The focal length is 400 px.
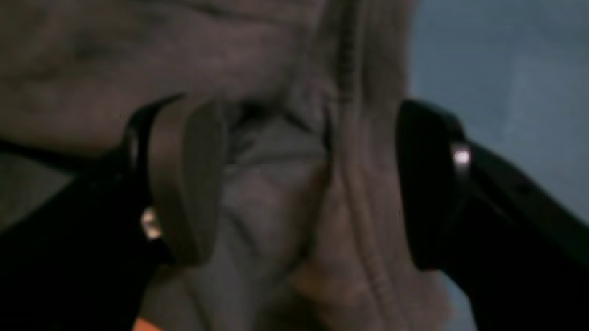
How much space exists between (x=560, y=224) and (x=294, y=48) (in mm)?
91

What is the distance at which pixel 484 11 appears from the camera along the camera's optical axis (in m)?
0.15

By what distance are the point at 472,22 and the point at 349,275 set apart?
10.5 centimetres

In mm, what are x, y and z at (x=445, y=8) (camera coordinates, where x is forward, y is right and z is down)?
(149, 59, -61)

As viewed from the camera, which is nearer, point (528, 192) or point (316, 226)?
point (528, 192)

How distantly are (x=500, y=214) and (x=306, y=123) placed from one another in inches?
3.08

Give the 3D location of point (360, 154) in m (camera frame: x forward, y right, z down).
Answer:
(0.134, 0.022, -0.004)

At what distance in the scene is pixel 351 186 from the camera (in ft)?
0.44

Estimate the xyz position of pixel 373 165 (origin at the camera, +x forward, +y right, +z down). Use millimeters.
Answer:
(135, 27, 0)

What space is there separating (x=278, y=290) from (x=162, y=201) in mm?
73

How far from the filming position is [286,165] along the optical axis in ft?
0.46

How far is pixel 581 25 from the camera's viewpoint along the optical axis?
140 millimetres

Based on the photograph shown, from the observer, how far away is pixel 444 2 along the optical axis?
0.488 ft

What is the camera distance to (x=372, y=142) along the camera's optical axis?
0.441 ft

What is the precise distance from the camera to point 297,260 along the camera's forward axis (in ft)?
0.46

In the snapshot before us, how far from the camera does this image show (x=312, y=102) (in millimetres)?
136

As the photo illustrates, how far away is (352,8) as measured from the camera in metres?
0.13

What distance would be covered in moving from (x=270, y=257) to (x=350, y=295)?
0.100ft

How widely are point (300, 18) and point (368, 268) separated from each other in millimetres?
85

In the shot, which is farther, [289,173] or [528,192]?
[289,173]
